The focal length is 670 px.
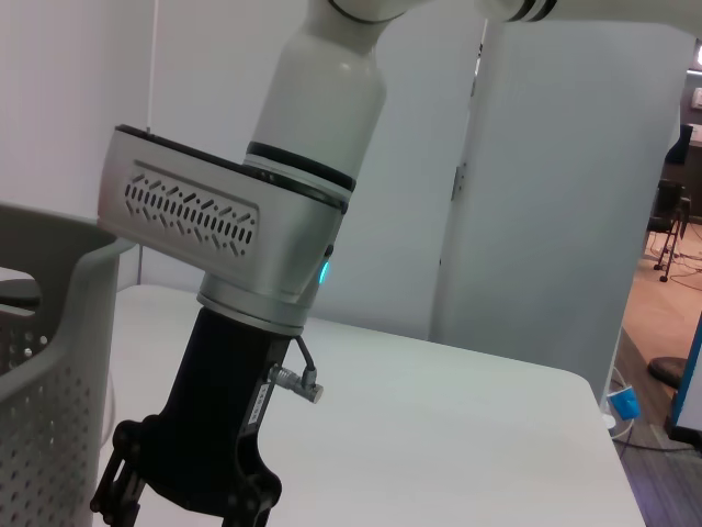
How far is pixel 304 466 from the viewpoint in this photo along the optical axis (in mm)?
511

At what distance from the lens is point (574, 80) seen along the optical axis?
2.602 feet

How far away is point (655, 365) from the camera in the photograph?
2.748 m

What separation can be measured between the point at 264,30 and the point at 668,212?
374.2 cm

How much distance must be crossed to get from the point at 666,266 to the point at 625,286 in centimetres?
402.2

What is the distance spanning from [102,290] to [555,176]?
2.096 ft

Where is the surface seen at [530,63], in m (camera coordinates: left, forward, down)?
(-0.217, 0.783, -0.238)

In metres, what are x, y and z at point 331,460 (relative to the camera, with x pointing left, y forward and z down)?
(0.009, 0.523, 0.150)

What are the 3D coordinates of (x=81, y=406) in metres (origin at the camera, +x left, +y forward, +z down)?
(0.126, 0.324, 0.067)

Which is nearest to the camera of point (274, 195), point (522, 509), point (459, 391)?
point (274, 195)

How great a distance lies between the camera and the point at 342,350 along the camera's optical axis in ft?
2.443

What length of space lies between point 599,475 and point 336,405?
0.755 ft

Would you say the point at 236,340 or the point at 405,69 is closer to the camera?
the point at 236,340

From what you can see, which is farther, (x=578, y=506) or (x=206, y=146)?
(x=206, y=146)

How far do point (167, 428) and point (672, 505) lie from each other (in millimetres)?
1834

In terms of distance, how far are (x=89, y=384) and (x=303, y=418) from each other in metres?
0.279

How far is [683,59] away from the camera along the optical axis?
31.70 inches

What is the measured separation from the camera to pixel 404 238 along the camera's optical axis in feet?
2.729

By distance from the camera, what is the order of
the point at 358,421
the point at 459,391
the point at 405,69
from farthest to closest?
the point at 405,69 > the point at 459,391 > the point at 358,421

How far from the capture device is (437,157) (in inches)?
31.70

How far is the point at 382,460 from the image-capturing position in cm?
53.3

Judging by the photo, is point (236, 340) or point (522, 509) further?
point (522, 509)

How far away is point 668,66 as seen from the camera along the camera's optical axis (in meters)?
0.803
